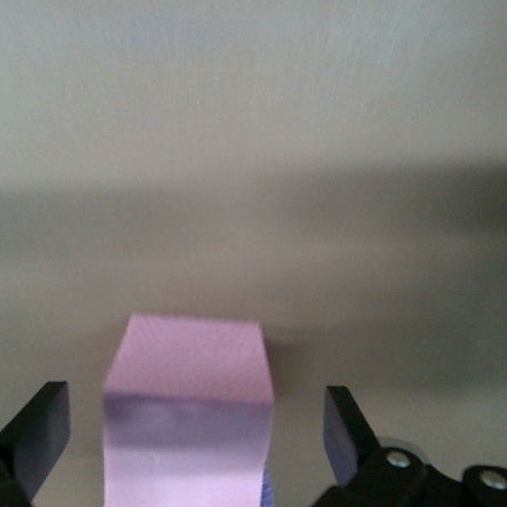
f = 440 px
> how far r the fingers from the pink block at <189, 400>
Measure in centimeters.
2.5 centimeters
